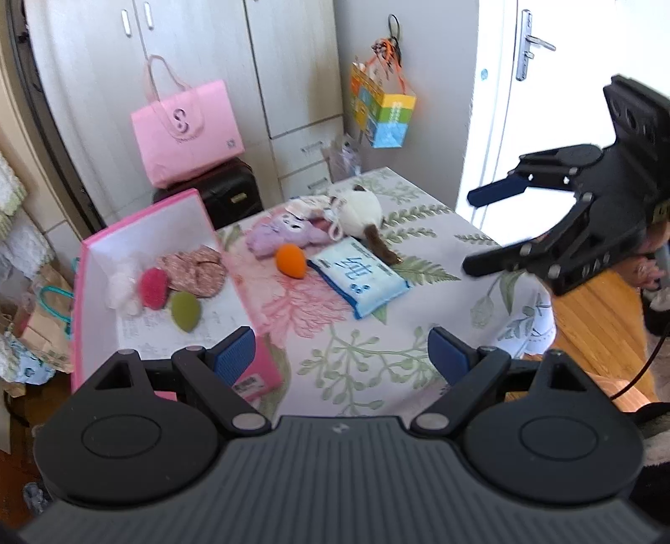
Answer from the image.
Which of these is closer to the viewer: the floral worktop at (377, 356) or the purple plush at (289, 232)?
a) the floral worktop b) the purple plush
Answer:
a)
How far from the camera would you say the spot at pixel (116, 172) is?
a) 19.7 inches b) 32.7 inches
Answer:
b)
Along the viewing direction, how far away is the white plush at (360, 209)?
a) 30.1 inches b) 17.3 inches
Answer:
b)
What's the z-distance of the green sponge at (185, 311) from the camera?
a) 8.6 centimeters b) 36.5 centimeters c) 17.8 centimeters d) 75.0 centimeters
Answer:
b)
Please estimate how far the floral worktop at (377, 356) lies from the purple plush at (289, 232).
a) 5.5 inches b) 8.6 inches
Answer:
b)
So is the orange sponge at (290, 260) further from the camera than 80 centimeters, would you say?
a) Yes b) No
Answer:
b)
